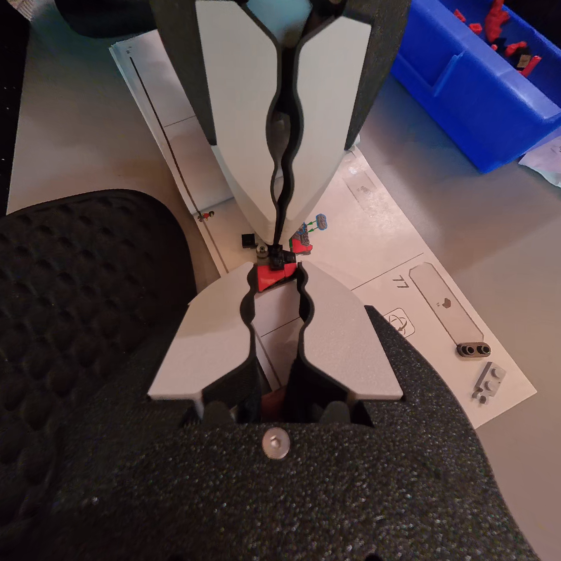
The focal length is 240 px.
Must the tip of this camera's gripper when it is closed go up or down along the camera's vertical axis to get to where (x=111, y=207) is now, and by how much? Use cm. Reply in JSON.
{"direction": "up", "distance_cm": 3.5}

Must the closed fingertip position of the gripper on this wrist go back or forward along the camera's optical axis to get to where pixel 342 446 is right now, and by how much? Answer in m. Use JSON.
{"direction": "back", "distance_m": 0.095}

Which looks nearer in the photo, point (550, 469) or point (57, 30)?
point (550, 469)

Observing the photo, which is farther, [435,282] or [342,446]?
[435,282]

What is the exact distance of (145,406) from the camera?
6.0 cm

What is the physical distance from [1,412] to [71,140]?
0.183 meters

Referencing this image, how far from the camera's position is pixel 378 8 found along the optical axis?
0.084m

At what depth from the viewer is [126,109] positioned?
7.30 inches

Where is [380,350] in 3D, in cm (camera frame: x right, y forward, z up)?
(3.2, 7.5, -2.2)

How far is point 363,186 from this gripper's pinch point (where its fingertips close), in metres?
0.084

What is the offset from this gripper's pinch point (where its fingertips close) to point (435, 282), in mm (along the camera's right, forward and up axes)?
(97, 2, -11)

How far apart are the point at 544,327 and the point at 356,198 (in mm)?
134

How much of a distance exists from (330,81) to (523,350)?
173 millimetres

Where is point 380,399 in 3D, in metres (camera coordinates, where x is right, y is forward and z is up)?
(0.026, 0.062, -0.032)

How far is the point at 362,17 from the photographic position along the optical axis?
85mm

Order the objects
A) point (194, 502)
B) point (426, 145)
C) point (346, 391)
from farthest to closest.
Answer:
point (426, 145), point (346, 391), point (194, 502)

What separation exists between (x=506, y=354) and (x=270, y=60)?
0.185 meters

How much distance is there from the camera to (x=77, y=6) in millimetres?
198

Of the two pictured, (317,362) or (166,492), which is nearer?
(166,492)

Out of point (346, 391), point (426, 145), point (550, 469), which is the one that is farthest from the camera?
point (426, 145)

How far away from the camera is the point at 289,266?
14.1 cm

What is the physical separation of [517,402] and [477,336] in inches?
1.46

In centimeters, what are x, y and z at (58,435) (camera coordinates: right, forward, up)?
(-10.2, 10.8, -7.1)

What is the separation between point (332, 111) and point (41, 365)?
7.11 inches

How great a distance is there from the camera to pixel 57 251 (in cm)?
13.4

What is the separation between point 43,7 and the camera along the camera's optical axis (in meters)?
0.220

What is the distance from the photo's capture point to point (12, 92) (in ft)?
0.609
